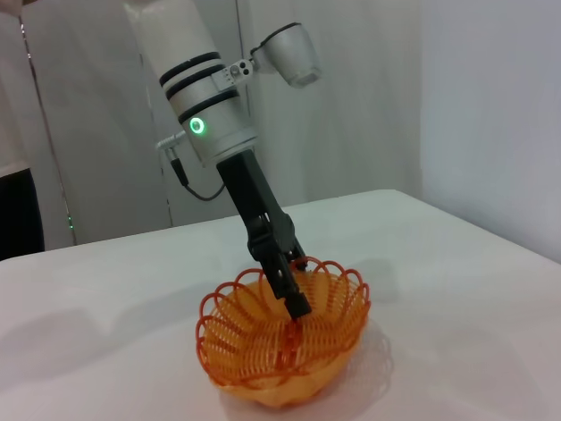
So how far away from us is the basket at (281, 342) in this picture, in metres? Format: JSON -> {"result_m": 0.469}
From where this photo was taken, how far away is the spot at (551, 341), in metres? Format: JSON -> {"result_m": 0.466}
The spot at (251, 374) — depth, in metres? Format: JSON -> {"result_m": 0.433}
